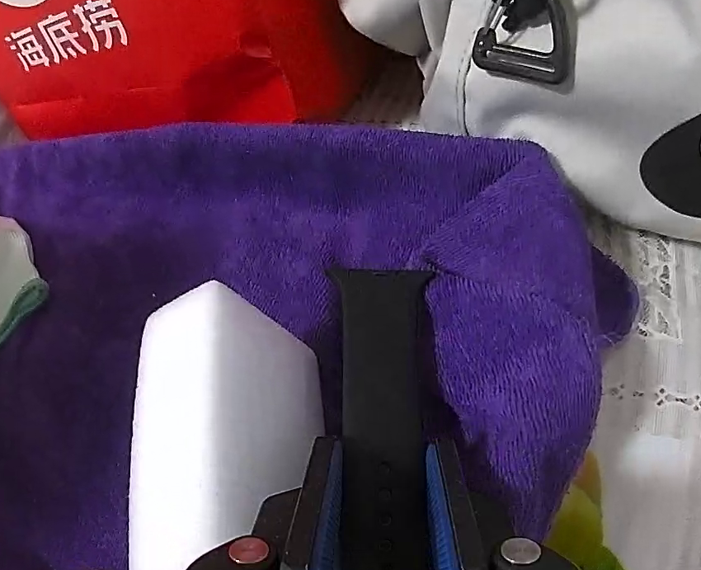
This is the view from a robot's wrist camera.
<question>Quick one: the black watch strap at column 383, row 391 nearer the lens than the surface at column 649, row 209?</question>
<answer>Yes</answer>
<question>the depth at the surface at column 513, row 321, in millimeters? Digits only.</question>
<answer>128</answer>
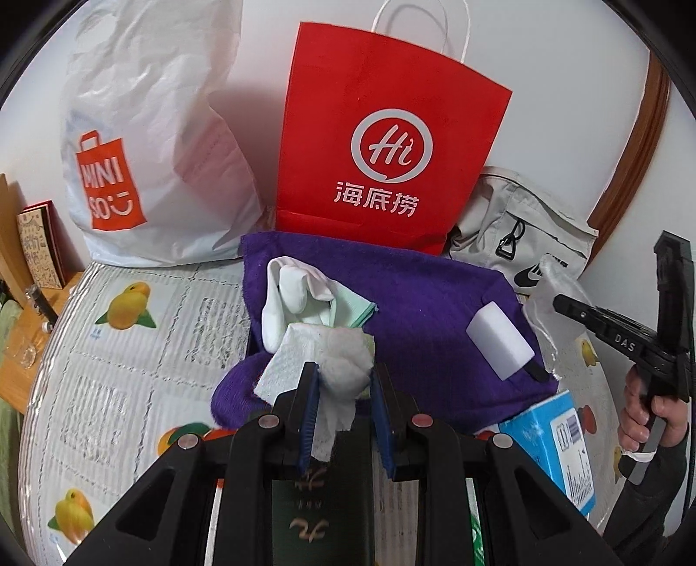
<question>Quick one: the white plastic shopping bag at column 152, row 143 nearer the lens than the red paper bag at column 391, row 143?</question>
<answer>Yes</answer>
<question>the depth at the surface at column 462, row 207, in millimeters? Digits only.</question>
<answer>296</answer>
